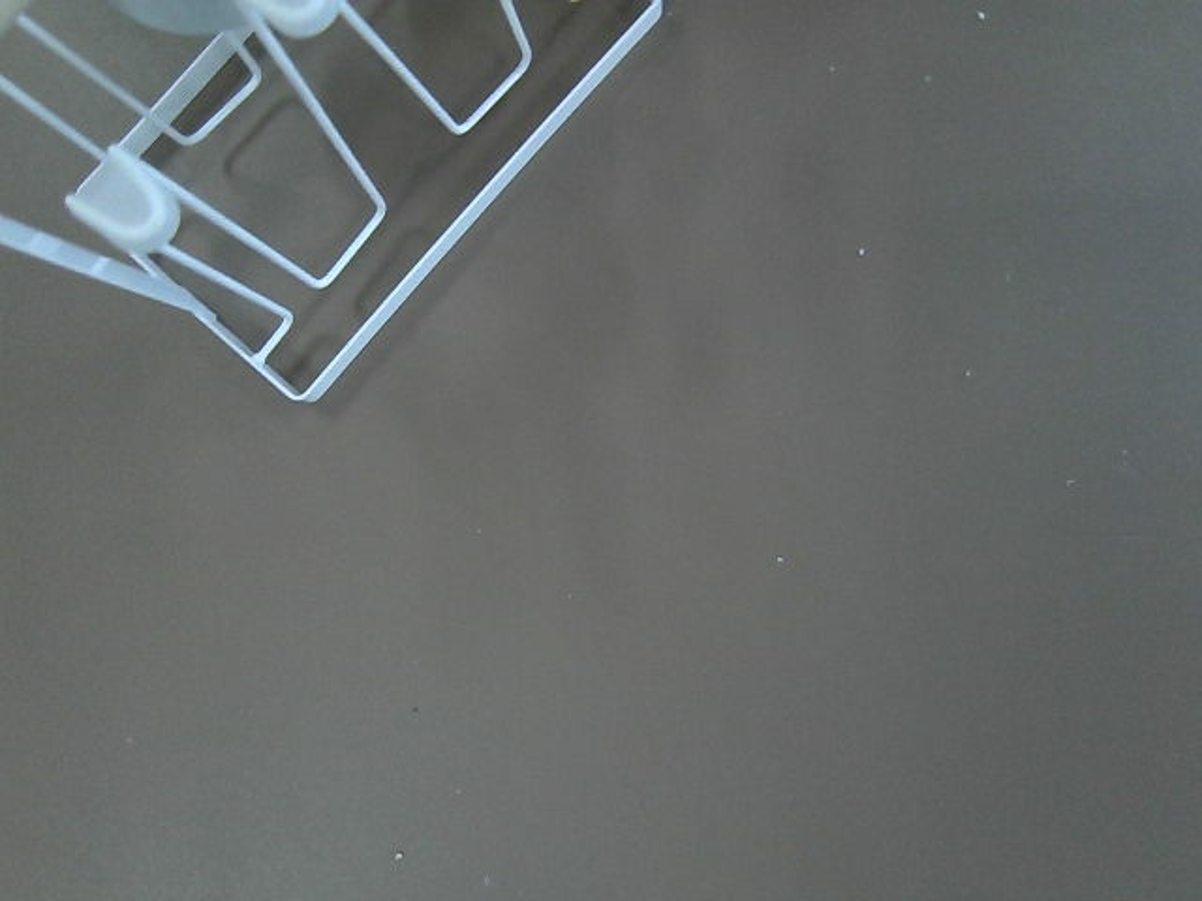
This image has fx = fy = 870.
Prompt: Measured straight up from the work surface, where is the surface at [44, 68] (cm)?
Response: 0.0 cm

